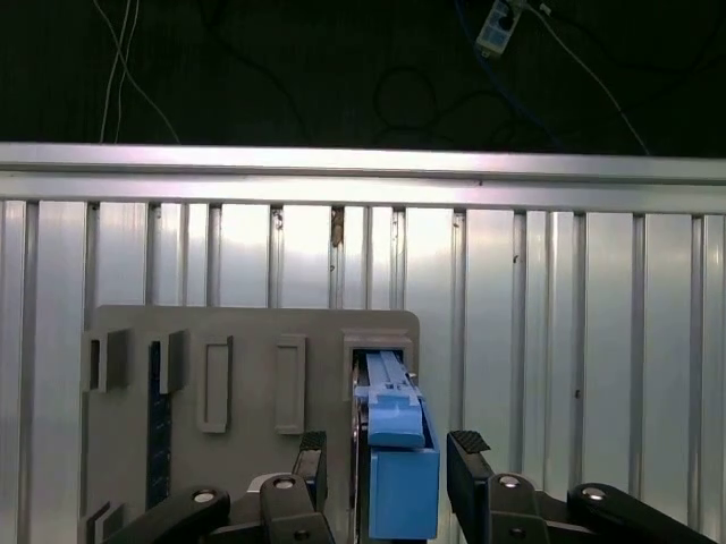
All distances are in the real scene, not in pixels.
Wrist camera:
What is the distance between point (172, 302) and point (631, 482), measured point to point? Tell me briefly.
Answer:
Straight-line distance, point (172, 302) to point (631, 482): 32.2 cm.
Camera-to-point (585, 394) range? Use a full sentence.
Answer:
The scene depth at point (585, 394) is 29.2 cm.
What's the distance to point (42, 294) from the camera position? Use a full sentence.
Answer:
The scene depth at point (42, 294) is 29.0 cm.
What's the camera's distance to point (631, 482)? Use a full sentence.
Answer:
Along the camera's viewing axis, point (631, 482) is 29.2 cm out.
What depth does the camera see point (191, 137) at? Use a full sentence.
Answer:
From the look of it, point (191, 137) is 110.1 cm from the camera.
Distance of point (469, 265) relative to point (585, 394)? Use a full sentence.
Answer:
From point (585, 394) to point (469, 265) it is 11.4 cm.
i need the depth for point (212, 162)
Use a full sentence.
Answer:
The camera sees point (212, 162) at a depth of 29.2 cm.
